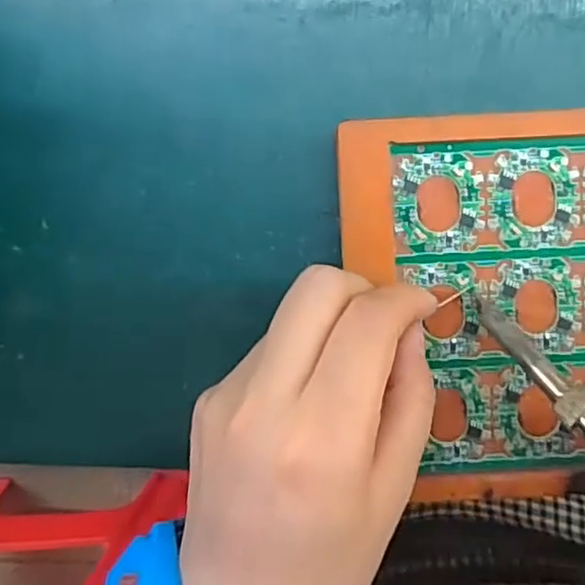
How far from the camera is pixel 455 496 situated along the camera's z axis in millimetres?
239

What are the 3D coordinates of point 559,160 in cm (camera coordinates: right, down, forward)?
(9.5, -4.7, 21.3)

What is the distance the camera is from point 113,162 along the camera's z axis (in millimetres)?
245

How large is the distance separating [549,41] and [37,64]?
0.187 m

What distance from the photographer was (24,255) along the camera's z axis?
0.252 metres

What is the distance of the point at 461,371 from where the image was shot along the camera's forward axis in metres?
0.233

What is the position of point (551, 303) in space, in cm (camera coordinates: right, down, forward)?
(9.5, 0.3, 22.4)

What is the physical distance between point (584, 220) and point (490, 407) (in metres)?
0.077

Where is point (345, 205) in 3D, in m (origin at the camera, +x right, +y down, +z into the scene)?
(0.019, -0.031, 0.221)

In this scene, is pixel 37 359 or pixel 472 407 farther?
pixel 37 359

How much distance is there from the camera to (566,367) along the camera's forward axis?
0.229m

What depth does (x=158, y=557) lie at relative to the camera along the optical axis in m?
0.216

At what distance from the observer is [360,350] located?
7.11 inches

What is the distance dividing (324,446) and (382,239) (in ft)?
0.266

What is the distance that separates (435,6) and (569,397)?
0.142 m

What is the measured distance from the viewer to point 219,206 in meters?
0.242

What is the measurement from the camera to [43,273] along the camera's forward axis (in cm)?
25.4

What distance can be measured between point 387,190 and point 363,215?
12 millimetres

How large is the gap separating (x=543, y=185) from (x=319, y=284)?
0.092 meters
